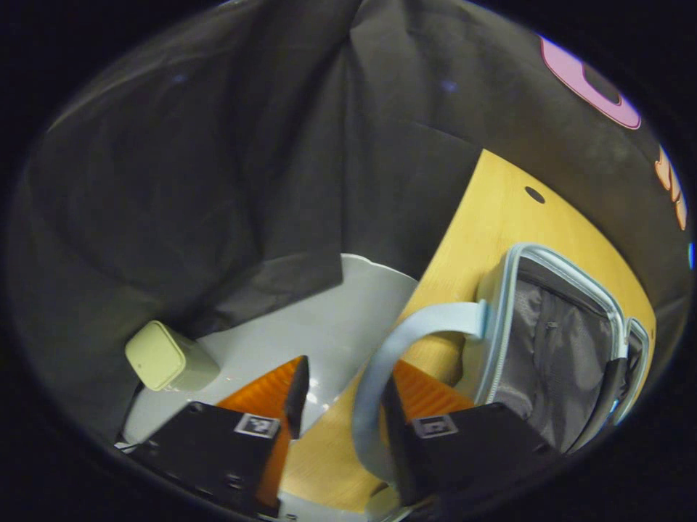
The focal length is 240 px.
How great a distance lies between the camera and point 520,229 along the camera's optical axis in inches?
11.14

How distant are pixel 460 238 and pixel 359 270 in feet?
2.084

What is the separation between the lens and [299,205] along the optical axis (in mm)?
571

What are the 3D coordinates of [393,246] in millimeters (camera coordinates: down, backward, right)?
(-60, -814, 159)

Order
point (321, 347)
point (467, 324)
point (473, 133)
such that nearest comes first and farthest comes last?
point (467, 324) < point (473, 133) < point (321, 347)

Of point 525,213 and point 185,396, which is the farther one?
point 185,396

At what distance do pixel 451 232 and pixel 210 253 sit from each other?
0.468 m

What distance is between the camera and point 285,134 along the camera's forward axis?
1.294 feet

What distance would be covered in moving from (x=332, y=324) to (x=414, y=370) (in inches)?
25.87

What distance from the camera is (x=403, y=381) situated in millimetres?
101

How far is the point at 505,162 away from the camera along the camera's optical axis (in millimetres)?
426

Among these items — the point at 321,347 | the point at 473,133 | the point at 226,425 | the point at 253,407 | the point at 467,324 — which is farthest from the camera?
the point at 321,347

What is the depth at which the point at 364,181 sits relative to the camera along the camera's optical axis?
641 mm

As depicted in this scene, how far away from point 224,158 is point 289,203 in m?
0.232

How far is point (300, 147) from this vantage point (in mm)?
455

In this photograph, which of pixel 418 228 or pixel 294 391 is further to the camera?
pixel 418 228

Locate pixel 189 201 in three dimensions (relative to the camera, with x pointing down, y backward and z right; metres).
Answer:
(-0.121, -0.330, -0.280)

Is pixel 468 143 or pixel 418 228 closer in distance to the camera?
pixel 468 143

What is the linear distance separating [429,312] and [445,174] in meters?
0.544

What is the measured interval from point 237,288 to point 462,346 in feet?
2.043

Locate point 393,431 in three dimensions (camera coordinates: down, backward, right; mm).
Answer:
(83, -72, 20)

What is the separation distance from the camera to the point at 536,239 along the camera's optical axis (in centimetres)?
27.6

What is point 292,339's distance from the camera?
69.3cm
